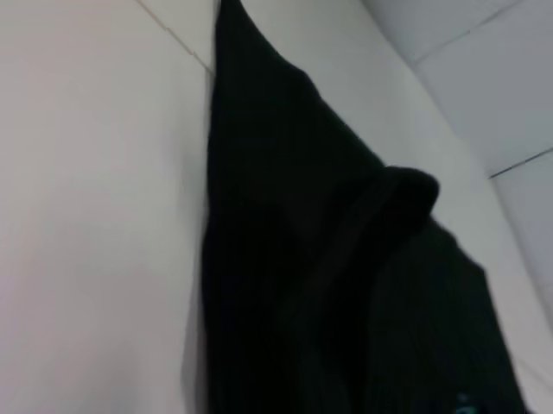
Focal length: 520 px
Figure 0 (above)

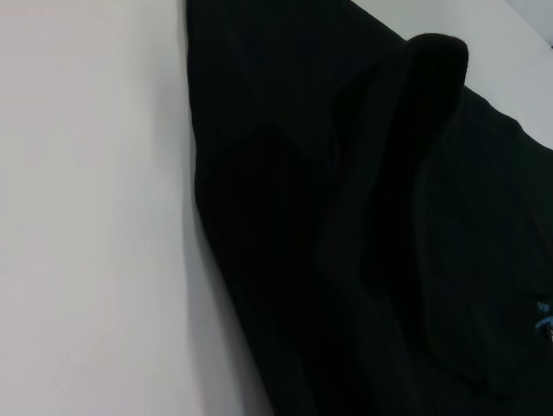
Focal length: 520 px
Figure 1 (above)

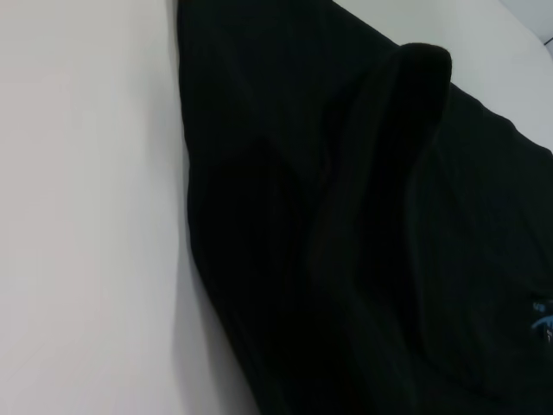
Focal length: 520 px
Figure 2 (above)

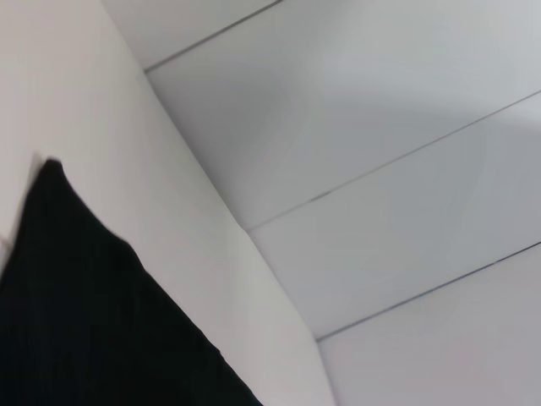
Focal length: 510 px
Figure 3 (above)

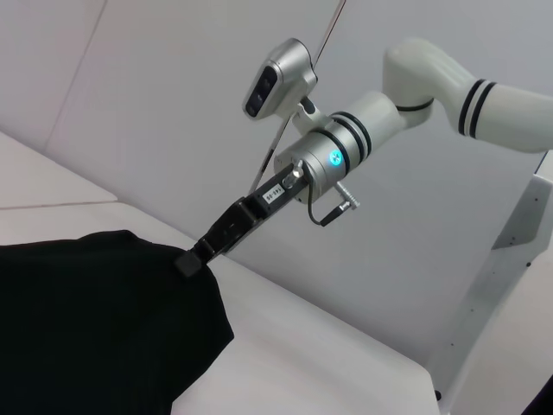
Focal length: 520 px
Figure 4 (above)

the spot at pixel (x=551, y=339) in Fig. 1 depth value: 38.9 cm
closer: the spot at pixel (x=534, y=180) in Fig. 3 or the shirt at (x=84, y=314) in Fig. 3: The shirt at (x=84, y=314) in Fig. 3
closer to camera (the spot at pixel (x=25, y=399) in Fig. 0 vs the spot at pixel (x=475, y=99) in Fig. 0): The spot at pixel (x=25, y=399) in Fig. 0
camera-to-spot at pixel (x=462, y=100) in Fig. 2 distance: 52.6 cm
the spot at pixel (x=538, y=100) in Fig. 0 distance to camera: 104.6 cm
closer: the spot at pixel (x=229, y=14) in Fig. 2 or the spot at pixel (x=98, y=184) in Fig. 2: The spot at pixel (x=98, y=184) in Fig. 2
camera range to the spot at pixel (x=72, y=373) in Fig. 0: 18.0 cm
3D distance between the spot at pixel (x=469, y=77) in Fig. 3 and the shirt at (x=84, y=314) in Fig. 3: 81.4 cm
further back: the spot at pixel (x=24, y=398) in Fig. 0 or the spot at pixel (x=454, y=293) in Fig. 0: The spot at pixel (x=454, y=293) in Fig. 0
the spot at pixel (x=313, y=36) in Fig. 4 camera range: 82.0 cm
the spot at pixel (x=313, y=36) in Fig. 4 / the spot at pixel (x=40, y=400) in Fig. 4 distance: 65.7 cm
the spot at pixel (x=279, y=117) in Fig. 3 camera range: 92.1 cm
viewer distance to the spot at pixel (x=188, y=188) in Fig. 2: 23.3 cm
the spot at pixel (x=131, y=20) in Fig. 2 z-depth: 26.8 cm
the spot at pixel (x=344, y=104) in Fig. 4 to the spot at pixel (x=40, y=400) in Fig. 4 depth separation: 48.1 cm
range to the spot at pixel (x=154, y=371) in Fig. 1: 17.3 cm
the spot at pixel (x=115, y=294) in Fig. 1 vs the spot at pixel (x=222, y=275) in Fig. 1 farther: The spot at pixel (x=222, y=275) in Fig. 1
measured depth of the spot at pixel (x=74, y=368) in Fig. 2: 16.2 cm
